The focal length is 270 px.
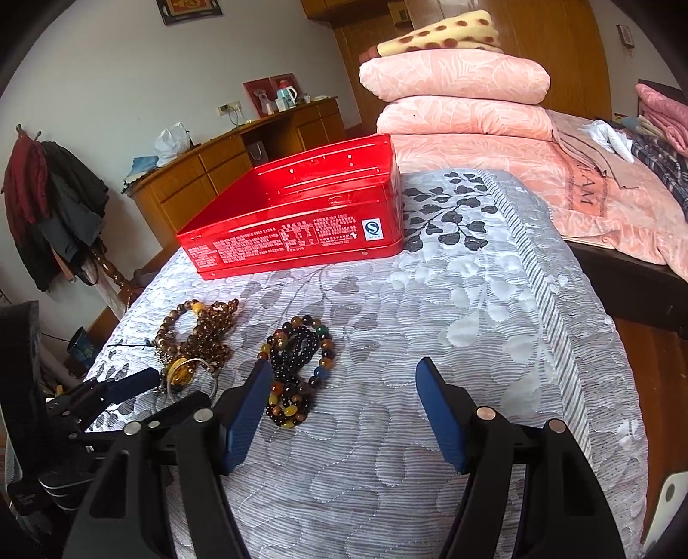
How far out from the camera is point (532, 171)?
1.605 feet

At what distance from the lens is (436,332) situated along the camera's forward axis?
16.2cm

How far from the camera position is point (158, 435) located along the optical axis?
0.209 ft

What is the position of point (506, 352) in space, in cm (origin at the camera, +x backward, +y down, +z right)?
(-13.5, 3.6, 9.8)

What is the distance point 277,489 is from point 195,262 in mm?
261

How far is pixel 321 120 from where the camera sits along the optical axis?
2.22m

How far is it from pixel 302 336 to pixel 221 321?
8.6 cm

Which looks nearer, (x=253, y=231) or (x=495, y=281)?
(x=495, y=281)

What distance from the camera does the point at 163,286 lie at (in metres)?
0.33

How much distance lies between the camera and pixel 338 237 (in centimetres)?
22.5

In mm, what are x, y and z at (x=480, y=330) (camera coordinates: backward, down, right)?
(-152, 24, 87)

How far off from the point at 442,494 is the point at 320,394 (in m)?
0.09

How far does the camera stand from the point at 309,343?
0.590ft

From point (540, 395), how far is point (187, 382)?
25.1 centimetres

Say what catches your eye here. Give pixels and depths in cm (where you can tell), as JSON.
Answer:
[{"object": "grey-and-white quilted leaf-pattern bedspread", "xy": [452, 301], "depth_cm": 17.7}, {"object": "yellow brown-spotted blanket", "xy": [452, 34]}, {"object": "wooden coat stand", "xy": [110, 269]}]

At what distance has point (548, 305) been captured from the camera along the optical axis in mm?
145

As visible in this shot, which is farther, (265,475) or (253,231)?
(253,231)

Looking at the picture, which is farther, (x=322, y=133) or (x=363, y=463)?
(x=322, y=133)
